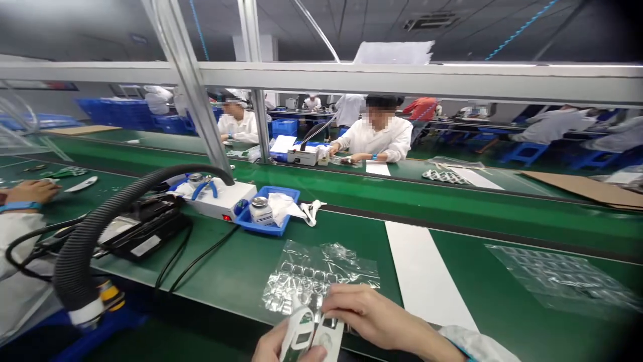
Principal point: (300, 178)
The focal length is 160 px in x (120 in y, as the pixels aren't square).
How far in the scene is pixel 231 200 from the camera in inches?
17.10

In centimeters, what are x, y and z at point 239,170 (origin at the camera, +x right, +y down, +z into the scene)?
(-53.1, -9.5, 136.3)

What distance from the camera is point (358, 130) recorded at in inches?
42.87

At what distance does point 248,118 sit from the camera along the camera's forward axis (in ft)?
4.057

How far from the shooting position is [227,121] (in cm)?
128.2

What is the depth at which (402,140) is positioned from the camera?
943mm

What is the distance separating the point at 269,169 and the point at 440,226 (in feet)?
2.659

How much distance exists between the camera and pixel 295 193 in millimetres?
537

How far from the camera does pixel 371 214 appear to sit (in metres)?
0.531

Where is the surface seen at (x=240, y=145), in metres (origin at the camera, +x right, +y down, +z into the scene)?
(-0.465, -0.340, 1.219)

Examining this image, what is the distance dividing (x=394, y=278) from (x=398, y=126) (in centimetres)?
104.6

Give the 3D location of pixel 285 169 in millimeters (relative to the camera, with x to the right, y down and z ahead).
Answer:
(-82, -69, 911)

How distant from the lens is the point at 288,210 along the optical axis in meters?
0.470

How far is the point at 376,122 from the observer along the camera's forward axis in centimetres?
94.8

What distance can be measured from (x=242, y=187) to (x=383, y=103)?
0.904 metres

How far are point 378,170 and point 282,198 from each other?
2.021 feet
